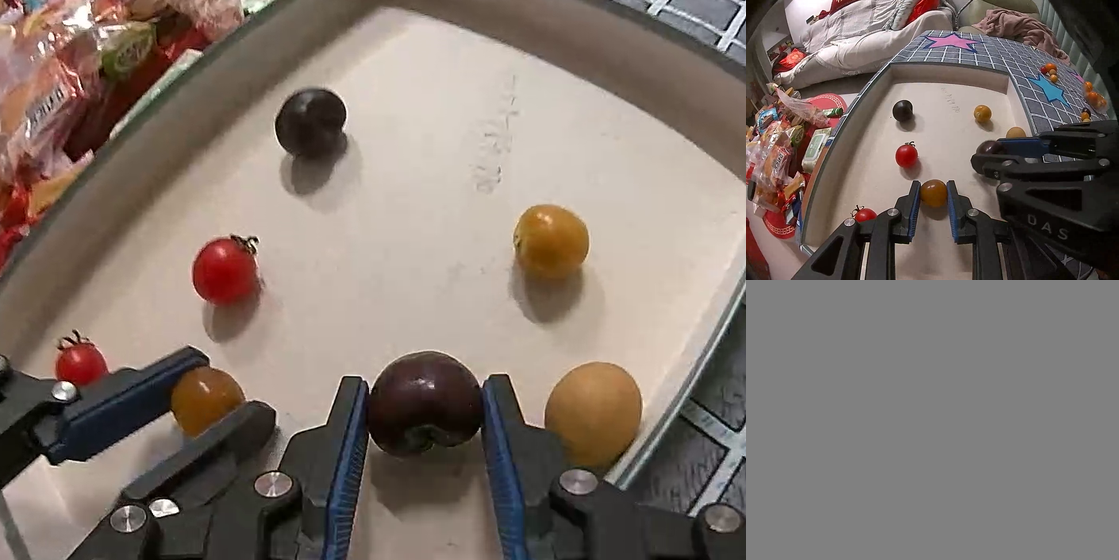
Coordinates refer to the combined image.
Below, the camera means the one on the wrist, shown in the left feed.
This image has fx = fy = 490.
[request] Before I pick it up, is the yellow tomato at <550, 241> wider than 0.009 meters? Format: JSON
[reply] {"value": true}
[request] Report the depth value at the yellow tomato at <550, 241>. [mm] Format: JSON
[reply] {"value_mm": 130}
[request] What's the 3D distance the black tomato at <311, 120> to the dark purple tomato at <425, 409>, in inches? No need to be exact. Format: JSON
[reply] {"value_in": 4}
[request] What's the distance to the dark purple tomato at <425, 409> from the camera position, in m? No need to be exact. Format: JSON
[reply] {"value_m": 0.11}
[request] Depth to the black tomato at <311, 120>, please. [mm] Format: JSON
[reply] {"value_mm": 162}
